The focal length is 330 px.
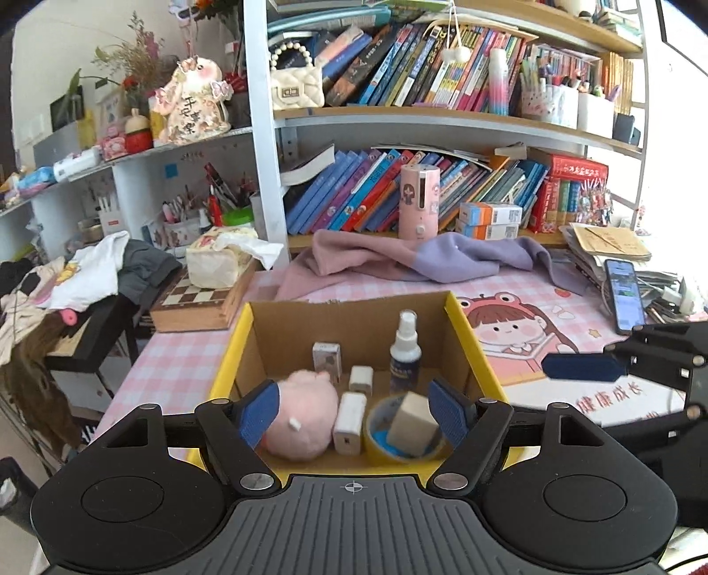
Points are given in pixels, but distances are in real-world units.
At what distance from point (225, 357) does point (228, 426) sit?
215mm

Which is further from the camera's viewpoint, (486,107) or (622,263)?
(486,107)

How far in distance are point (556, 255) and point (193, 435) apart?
0.834 m

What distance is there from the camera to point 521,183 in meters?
0.686

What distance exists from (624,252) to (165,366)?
2.872 feet

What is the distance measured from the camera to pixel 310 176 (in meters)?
0.632

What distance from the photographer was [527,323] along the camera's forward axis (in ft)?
1.625

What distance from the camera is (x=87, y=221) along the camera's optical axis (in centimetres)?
80.4

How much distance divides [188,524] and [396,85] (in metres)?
0.736

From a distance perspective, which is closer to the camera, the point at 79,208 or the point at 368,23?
the point at 368,23

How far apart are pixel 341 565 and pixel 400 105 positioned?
0.725m

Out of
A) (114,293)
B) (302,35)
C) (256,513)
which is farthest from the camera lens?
(114,293)

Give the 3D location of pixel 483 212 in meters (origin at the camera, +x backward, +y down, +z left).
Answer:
(-0.656, -0.199, -0.275)

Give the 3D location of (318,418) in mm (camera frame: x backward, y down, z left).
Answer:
(-288, 103, 34)

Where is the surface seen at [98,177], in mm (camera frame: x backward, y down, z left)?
(-793, -430, 864)

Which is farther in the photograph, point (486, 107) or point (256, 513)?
point (486, 107)

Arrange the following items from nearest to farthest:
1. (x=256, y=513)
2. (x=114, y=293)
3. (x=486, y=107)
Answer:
(x=256, y=513), (x=114, y=293), (x=486, y=107)

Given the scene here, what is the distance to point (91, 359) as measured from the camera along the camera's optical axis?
45.0 centimetres

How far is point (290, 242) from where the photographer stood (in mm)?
713

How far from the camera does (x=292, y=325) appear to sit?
37.4cm

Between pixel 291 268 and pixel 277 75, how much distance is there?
14.83 inches

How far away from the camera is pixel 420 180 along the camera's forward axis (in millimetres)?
595

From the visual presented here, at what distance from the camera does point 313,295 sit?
1.930ft
